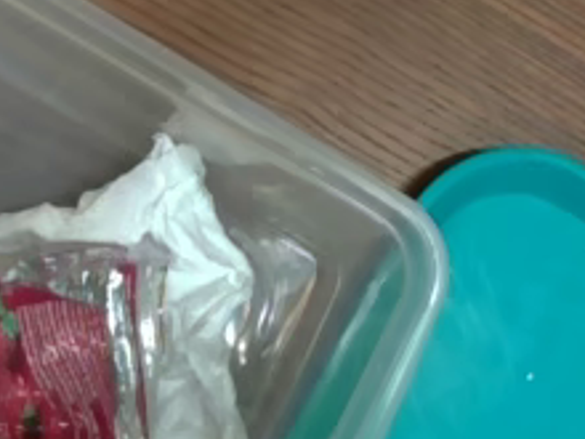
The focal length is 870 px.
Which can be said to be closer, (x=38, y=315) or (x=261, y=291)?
(x=38, y=315)

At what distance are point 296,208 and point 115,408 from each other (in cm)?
9.4

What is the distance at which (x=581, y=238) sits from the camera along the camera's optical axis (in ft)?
1.049

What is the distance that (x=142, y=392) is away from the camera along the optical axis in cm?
25.4

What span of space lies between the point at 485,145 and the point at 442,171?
0.019 meters

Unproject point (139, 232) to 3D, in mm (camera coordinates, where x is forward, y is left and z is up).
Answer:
(258, 45, -4)

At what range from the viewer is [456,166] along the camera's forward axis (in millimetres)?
306

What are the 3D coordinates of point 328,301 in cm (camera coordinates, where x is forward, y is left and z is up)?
(29.9, -1.3, -2.9)

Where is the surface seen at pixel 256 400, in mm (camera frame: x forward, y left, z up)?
(295, 12, -63)

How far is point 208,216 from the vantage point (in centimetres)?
27.1

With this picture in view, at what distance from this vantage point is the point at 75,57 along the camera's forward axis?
29.9 centimetres

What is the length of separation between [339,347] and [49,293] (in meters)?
0.103

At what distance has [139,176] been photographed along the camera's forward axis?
0.830 ft

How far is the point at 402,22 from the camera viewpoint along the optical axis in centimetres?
32.0

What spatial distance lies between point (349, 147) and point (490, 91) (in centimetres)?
5.8

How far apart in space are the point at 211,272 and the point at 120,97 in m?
0.072

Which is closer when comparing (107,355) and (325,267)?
(107,355)

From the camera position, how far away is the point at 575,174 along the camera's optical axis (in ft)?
1.015

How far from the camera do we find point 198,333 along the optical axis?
264 millimetres

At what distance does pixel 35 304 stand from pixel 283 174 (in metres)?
0.096
